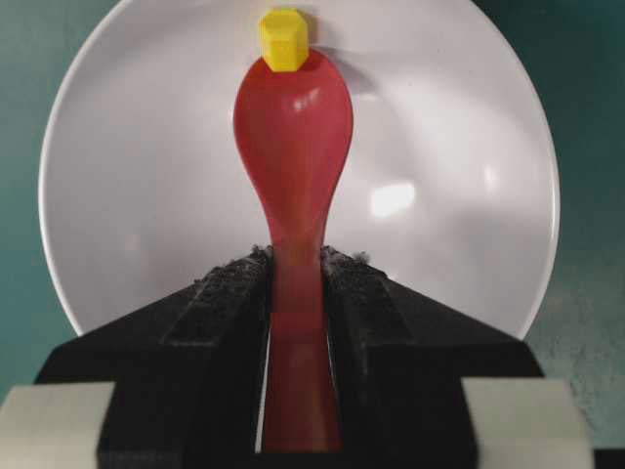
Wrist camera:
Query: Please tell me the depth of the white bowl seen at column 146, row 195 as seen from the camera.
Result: About 22.9 centimeters
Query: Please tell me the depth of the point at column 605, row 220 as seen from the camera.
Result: About 25.1 centimeters
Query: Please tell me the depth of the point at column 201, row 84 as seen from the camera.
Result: About 21.8 centimeters
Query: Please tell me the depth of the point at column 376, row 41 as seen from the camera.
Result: About 20.5 centimeters
